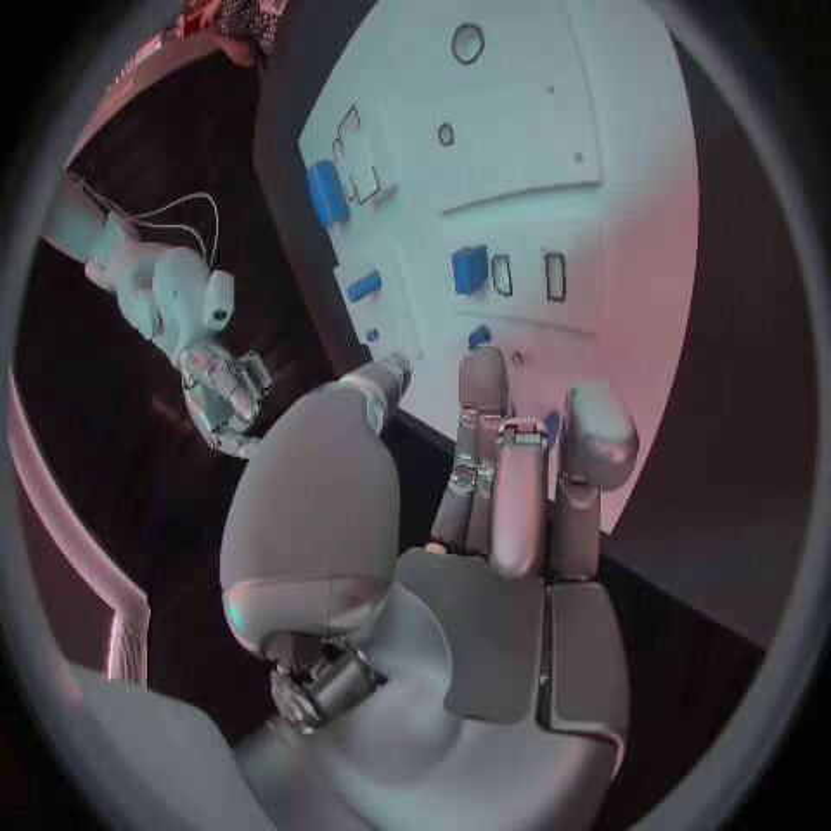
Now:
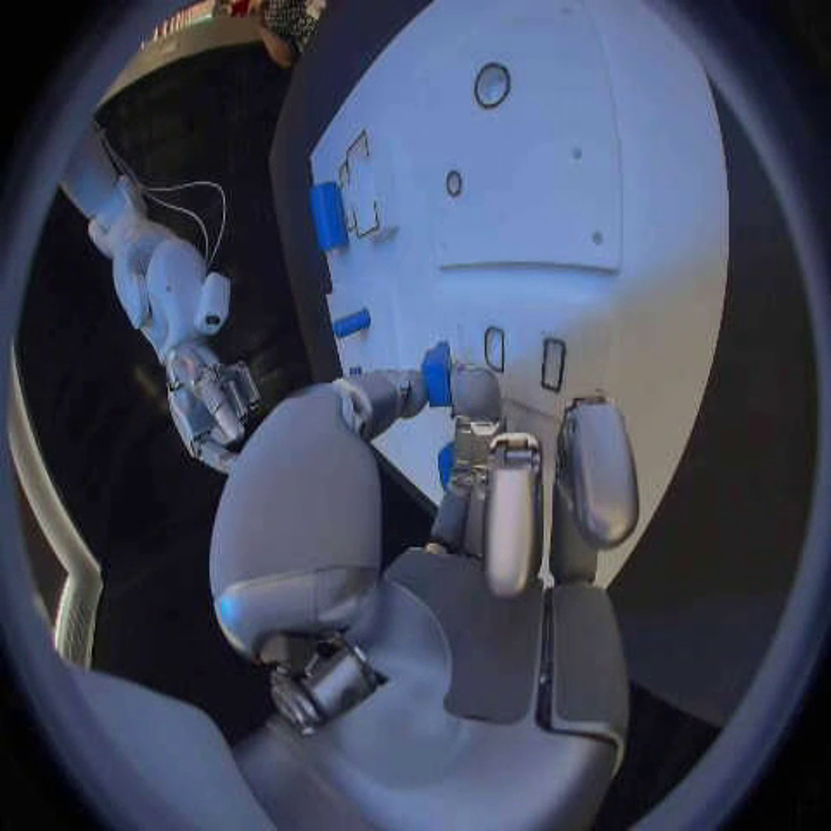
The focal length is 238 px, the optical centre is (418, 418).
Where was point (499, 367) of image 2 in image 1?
[508, 291]
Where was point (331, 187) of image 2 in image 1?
[326, 165]
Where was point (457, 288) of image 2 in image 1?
[461, 228]
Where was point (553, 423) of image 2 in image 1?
[563, 334]
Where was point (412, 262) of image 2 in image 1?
[415, 214]
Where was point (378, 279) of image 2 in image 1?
[383, 239]
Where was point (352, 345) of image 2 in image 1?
[366, 307]
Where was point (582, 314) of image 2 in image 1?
[575, 226]
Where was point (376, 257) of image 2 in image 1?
[379, 218]
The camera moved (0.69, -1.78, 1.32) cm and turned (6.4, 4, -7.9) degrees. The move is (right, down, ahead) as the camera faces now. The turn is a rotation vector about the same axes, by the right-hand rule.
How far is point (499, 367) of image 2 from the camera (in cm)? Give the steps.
In image 1: (508, 291)
Lens distortion: too large to triangulate
Depth ≈ 14.1 cm
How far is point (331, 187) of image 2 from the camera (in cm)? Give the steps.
In image 1: (326, 165)
Lens distortion: too large to triangulate
Depth ≈ 20.3 cm
